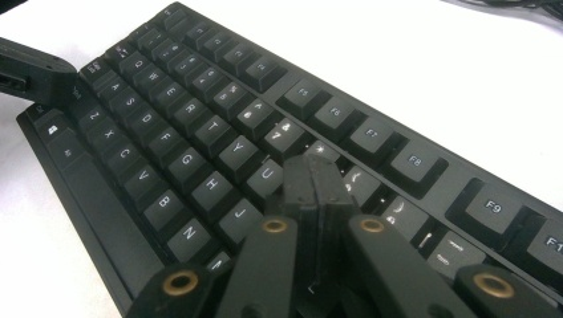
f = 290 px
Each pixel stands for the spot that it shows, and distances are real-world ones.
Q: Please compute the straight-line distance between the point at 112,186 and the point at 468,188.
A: My estimate is 5.8 inches.
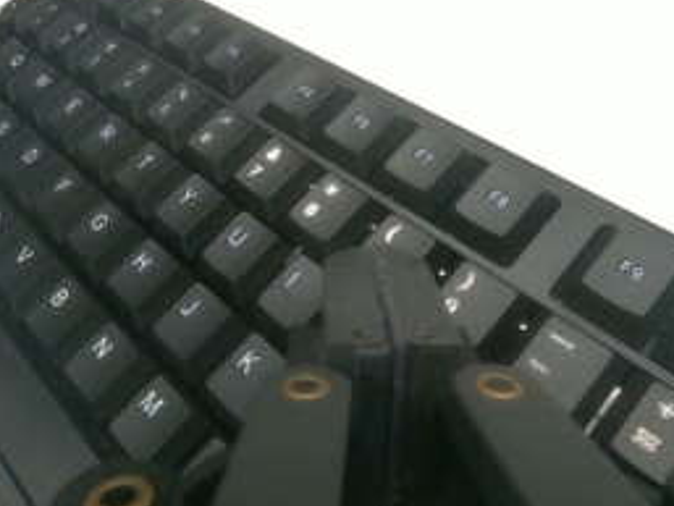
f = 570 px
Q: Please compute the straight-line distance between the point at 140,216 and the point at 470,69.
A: My estimate is 4.0 inches.
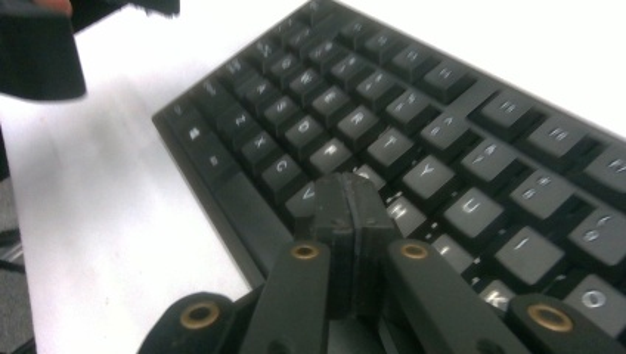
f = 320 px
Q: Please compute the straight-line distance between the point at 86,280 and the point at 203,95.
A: My estimate is 4.3 inches.
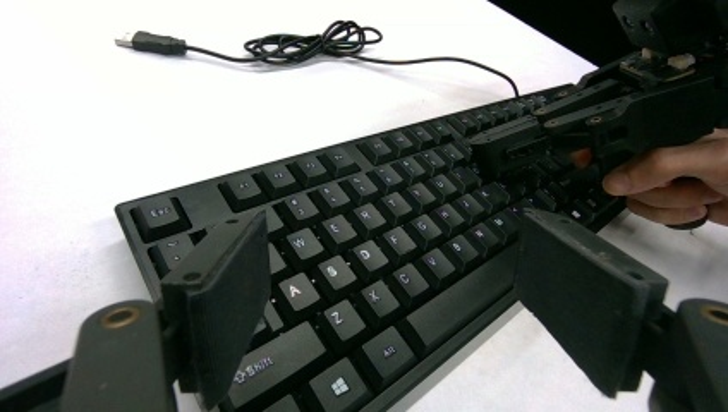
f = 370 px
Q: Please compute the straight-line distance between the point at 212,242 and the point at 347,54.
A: My estimate is 11.6 inches.
